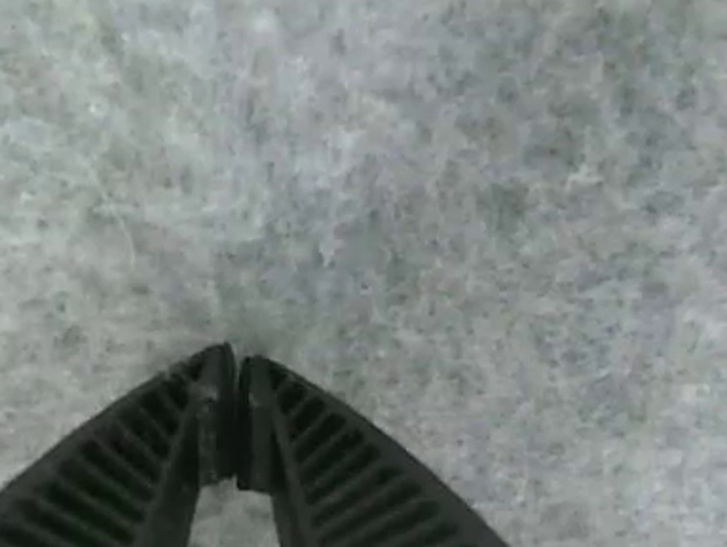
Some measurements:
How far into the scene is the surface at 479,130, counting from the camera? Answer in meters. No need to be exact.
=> 0.12
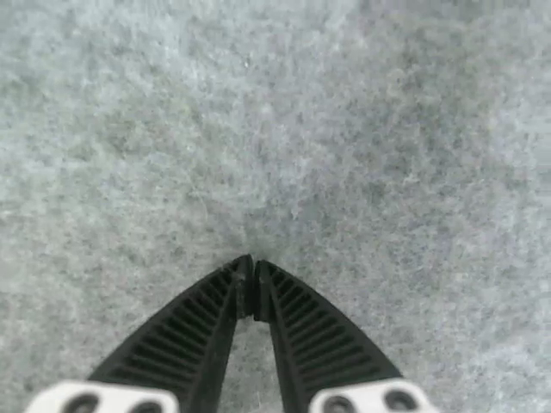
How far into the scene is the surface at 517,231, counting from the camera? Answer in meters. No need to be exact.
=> 0.13
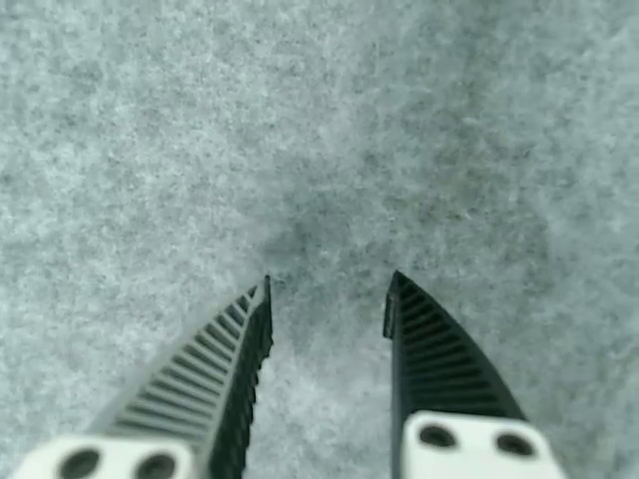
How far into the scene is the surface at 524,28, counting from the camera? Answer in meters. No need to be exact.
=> 0.13
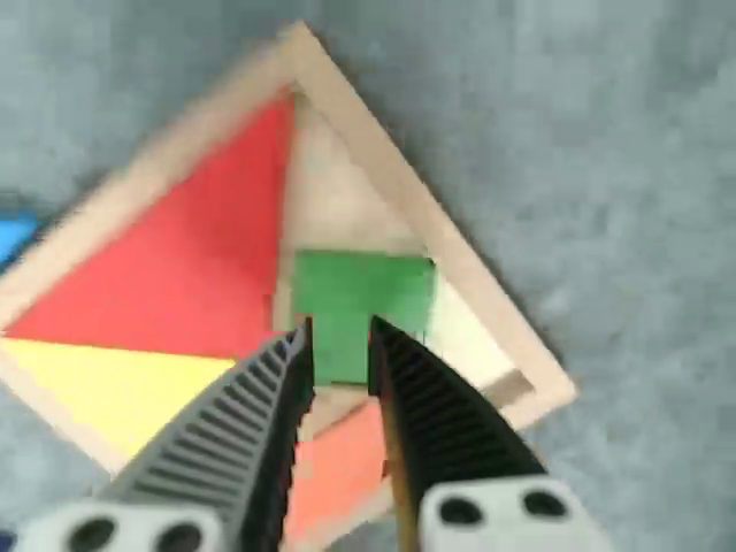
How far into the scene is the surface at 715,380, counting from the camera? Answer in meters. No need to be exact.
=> 0.15
